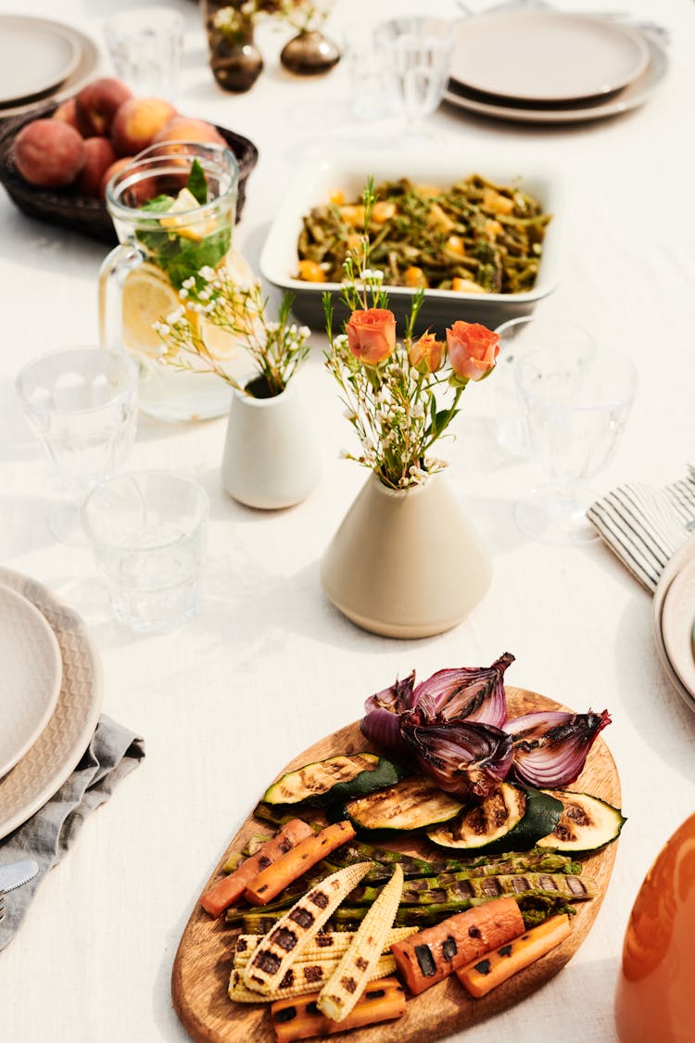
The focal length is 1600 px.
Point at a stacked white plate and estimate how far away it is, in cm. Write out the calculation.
Pixel: (551, 67)
Endpoints: (451, 65), (666, 67)
Apparent size = sqrt((666 - 451)**2 + (67 - 65)**2) = 215 px
Actual size ~ 23.1 cm
Depth = focal length * actual size / apparent size = 1600 * 23.1 / 215 = 171.9 cm
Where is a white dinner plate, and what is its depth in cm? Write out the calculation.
Pixel: (571, 110)
Endpoints: (446, 100), (663, 77)
Apparent size = sqrt((663 - 446)**2 + (100 - 77)**2) = 218 px
Actual size ~ 23.0 cm
Depth = focal length * actual size / apparent size = 1600 * 23.0 / 218 = 168.8 cm
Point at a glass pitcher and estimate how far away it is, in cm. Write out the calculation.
Pixel: (164, 272)
Endpoints: (166, 419), (172, 144)
Apparent size = sqrt((172 - 166)**2 + (419 - 144)**2) = 275 px
Actual size ~ 21.6 cm
Depth = focal length * actual size / apparent size = 1600 * 21.6 / 275 = 125.7 cm
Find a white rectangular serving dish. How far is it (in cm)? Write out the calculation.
Pixel: (429, 173)
Endpoints: (273, 223), (559, 234)
Apparent size = sqrt((559 - 273)**2 + (234 - 223)**2) = 286 px
Actual size ~ 25.5 cm
Depth = focal length * actual size / apparent size = 1600 * 25.5 / 286 = 142.7 cm
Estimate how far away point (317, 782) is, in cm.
99.8
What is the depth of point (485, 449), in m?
1.264
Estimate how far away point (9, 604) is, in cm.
108.3
